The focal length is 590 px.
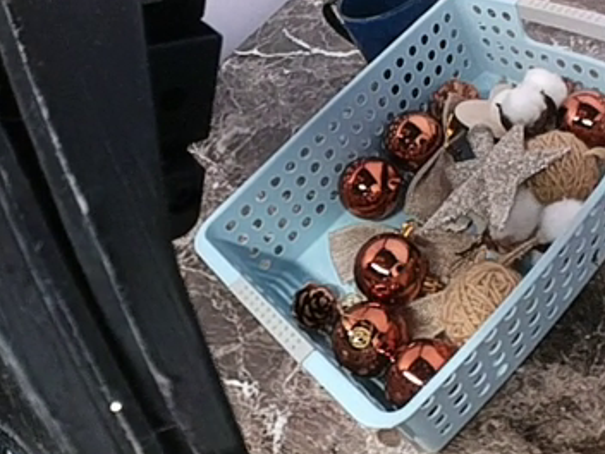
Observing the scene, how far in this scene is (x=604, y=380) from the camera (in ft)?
0.97

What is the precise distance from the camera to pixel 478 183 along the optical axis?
1.128 ft

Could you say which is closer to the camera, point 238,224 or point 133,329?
point 133,329

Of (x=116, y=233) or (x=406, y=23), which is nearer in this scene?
(x=116, y=233)

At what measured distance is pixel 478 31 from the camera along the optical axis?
44.9cm

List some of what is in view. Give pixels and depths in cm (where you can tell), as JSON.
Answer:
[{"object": "glittery beige star", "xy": [488, 176], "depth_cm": 34.0}, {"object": "dark blue mug", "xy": [382, 0]}]

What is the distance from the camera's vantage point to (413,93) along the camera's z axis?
45.3 cm

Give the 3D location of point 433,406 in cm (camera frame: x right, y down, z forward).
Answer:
(6.6, 8.8, 27.9)

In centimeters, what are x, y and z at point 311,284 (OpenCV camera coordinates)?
(0.6, 3.9, 39.4)

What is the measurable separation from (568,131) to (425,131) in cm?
10.6

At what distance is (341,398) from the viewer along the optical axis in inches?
10.73

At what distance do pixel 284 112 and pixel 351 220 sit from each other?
0.614 ft

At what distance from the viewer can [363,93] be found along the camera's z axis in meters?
0.43

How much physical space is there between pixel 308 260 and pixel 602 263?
0.700ft

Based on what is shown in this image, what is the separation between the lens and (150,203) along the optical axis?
0.06 metres

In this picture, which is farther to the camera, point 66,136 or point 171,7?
point 171,7

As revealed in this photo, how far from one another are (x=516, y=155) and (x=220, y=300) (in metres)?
0.26

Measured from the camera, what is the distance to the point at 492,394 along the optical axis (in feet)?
1.04
